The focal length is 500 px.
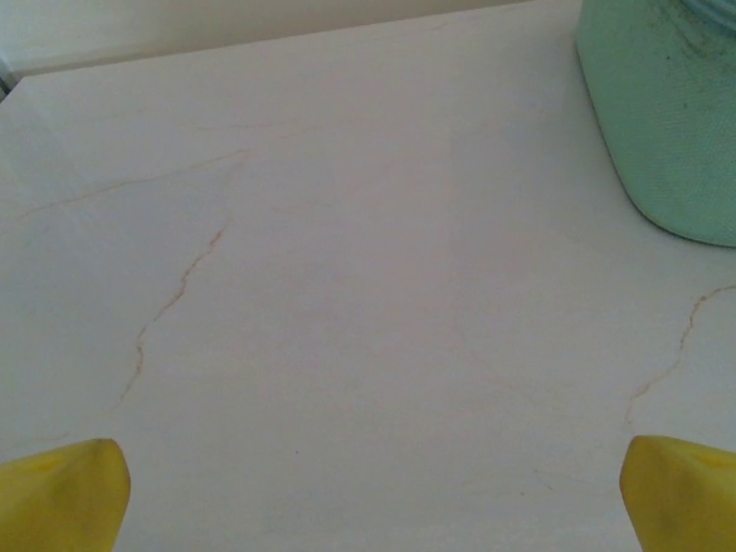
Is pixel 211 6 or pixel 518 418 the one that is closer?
pixel 518 418

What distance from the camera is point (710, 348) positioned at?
16.9cm

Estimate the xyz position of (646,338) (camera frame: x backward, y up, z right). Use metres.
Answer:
(-0.175, -0.022, 0.099)

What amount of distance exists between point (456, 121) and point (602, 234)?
0.111m

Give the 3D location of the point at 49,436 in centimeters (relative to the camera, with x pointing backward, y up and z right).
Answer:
(-17.8, -5.9, -11.7)

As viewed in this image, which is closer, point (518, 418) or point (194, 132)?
point (518, 418)

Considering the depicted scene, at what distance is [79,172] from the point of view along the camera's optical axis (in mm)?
298

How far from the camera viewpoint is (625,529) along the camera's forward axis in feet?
0.448

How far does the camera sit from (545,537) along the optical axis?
138 mm

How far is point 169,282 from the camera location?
0.224m

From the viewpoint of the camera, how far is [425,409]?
168 millimetres

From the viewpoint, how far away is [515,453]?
155 millimetres

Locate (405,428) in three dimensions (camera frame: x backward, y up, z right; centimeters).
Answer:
(-16.5, -5.1, 1.3)

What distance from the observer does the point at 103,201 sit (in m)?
0.273

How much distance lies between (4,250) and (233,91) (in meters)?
0.173

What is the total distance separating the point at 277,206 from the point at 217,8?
237 millimetres

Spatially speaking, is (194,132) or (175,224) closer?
(175,224)

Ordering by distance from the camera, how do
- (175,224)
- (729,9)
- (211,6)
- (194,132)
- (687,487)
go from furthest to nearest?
(211,6), (194,132), (175,224), (729,9), (687,487)

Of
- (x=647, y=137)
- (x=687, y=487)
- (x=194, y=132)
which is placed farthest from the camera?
(x=194, y=132)

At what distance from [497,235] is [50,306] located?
0.672ft

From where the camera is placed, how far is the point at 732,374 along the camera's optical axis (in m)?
0.163

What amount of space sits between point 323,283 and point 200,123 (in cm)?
17.1

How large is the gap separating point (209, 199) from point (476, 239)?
0.141 m
